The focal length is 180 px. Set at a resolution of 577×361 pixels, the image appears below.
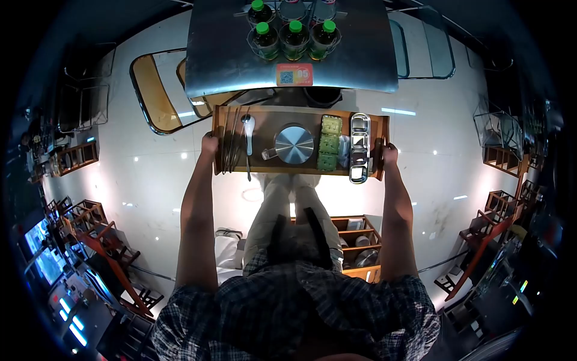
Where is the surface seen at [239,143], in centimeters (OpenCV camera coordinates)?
(-18.1, -11.3, 66.3)

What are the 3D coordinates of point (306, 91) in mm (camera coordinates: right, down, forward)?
(107, -484, 996)

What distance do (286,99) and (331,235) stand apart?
1004mm

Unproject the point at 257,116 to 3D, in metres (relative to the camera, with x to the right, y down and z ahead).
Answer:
(-0.107, -0.205, 0.631)

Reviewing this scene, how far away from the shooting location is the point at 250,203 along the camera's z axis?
149.9 cm

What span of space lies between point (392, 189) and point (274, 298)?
16.30 inches

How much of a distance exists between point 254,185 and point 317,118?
2.986 feet

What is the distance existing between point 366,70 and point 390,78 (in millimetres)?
103

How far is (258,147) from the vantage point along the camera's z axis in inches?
26.17

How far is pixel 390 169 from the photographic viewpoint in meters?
0.51

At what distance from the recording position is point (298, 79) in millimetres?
558

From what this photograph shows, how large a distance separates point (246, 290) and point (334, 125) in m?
0.59

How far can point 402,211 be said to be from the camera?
0.38 metres

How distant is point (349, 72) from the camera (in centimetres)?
55.0

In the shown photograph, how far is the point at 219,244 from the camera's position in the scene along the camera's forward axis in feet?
4.42

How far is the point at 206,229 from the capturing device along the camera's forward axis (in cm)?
35.1

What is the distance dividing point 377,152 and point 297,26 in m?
0.55

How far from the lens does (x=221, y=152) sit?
25.29 inches
